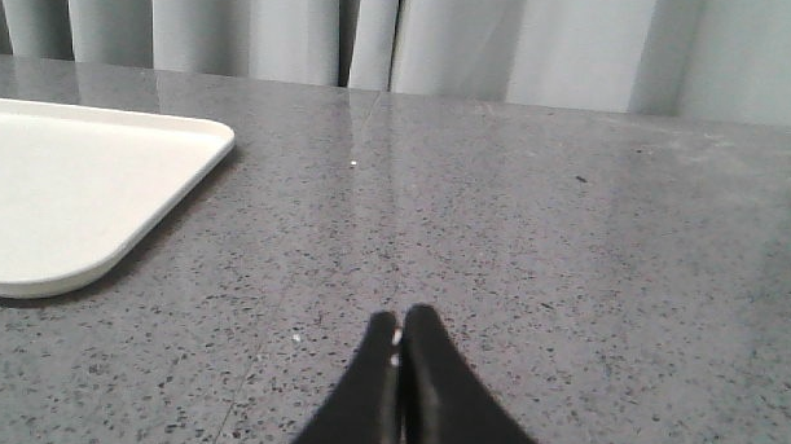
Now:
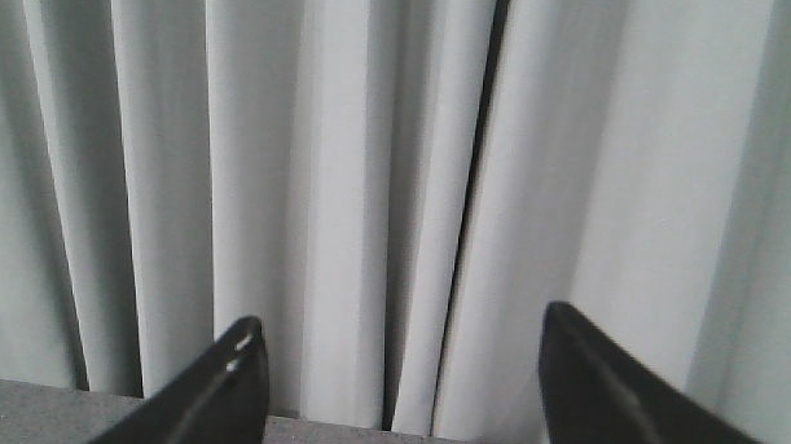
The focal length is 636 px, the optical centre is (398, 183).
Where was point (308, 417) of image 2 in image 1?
[259, 84]
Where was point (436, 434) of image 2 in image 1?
[394, 89]
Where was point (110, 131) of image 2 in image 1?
out of view
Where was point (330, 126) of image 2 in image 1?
out of view
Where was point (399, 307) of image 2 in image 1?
out of view
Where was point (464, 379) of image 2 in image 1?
[424, 22]
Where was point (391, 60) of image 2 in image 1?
out of view
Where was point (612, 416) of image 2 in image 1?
on the gripper
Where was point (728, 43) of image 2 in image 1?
out of view
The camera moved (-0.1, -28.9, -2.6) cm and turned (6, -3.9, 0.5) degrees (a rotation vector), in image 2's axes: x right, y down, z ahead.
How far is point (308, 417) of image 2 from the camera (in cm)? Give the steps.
Same point in image 1: (259, 84)
Lens distortion: small
Without the rotation = (259, 84) rotated by (-6, 3.9, -0.5) degrees = (304, 153)
Shift in y = 153 - 417 = -264 px
Pixels from centre = 153 - 183 = -30 px
Depth = (focal length · move down - pixels from centre · move ahead) / shift = (636 · (-28.9) - (-30) · (-2.6)) / (-264) = (-18380.4 - 78) / (-264) = -18458.4 / (-264) = 69.9 cm
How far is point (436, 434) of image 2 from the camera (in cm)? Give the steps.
Same point in image 1: (394, 89)
Lens distortion: small
Without the rotation = (394, 89) rotated by (-6, 3.9, -0.5) degrees = (437, 156)
Shift in y = 156 - 434 = -278 px
Pixels from centre = 156 - 183 = -27 px
Depth = (focal length · move down - pixels from centre · move ahead) / shift = (636 · (-28.9) - (-27) · (-2.6)) / (-278) = (-18380.4 - 70.2) / (-278) = -18450.6 / (-278) = 66.4 cm
